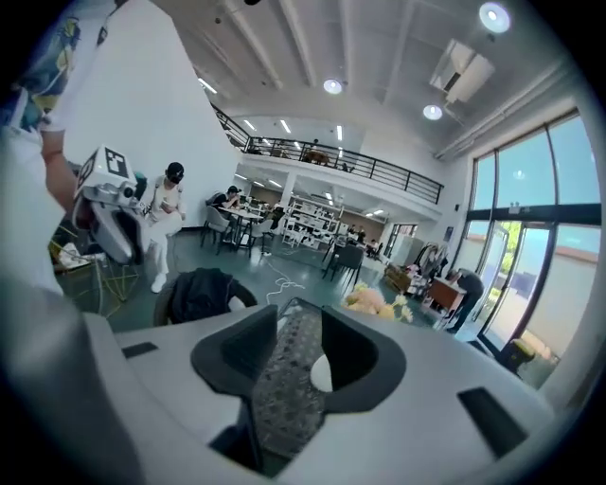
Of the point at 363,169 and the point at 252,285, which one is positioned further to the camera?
the point at 363,169

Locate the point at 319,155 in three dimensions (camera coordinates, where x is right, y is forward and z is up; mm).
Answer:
(619, 4823, 3040)

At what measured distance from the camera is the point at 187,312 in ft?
1.544

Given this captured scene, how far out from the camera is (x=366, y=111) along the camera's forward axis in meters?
3.407

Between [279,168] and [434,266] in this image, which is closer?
[434,266]

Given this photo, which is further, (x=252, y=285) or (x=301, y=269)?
(x=301, y=269)

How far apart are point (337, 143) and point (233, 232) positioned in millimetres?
4833

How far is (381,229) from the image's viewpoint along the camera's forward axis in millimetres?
5520

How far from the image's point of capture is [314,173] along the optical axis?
468.2 cm

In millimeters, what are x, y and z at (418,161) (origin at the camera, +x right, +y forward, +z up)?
(4067, 3812, 2683)

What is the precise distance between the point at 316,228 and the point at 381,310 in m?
4.704

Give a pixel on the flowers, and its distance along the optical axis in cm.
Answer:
(371, 301), 27.1 cm

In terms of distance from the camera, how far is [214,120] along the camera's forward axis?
212.7 centimetres

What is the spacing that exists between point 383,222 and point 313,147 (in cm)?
407.7

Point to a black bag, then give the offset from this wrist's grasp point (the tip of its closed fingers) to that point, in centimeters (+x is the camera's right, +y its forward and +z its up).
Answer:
(204, 291), offset (-46.8, 47.7, -20.3)

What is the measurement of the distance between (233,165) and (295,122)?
328.1cm

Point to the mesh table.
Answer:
(284,380)

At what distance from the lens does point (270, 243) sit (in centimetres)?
396.4

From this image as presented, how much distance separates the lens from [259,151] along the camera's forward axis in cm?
514.1

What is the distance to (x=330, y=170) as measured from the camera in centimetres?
450.3
